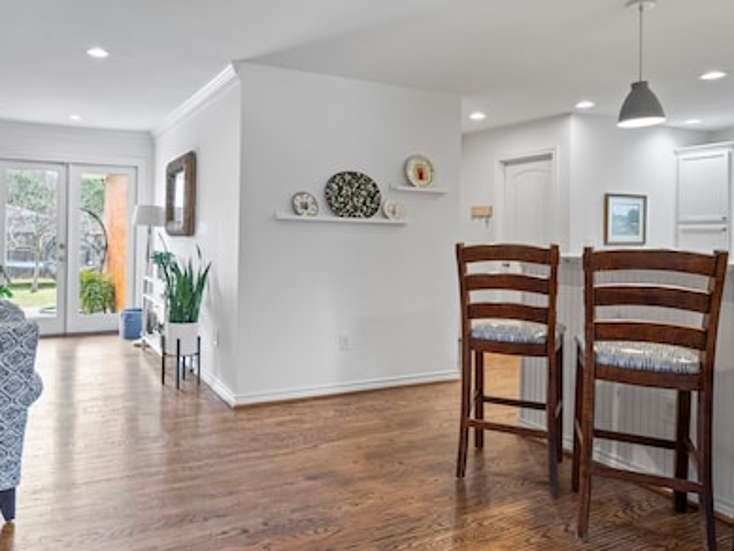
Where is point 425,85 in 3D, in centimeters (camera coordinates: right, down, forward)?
(44, -149, 453)

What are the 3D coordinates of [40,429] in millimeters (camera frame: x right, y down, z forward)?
(-1944, 912, 3335)

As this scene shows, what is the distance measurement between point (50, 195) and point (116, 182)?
2.40 ft

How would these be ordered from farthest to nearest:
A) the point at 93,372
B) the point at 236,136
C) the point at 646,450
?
the point at 93,372 > the point at 236,136 > the point at 646,450

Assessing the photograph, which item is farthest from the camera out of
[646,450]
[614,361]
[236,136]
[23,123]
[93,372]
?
[23,123]

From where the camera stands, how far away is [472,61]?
3.92m

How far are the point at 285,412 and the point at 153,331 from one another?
2.30 metres

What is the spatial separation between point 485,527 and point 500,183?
14.7ft

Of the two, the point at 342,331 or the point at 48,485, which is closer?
the point at 48,485

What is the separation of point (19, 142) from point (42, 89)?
1.76 metres

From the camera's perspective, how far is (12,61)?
145 inches

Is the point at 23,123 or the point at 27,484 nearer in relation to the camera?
the point at 27,484

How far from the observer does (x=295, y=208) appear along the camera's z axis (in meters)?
4.07

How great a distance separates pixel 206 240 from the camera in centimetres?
454

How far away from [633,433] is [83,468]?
270cm

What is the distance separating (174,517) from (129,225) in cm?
484

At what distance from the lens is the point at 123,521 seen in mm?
2365

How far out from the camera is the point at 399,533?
2.42 m

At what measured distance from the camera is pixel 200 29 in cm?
315

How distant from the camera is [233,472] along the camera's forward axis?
2.90m

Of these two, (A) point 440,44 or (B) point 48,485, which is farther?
(A) point 440,44

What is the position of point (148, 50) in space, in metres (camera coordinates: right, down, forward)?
(-1.41, -1.45, 3.51)

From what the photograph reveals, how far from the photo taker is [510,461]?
324cm
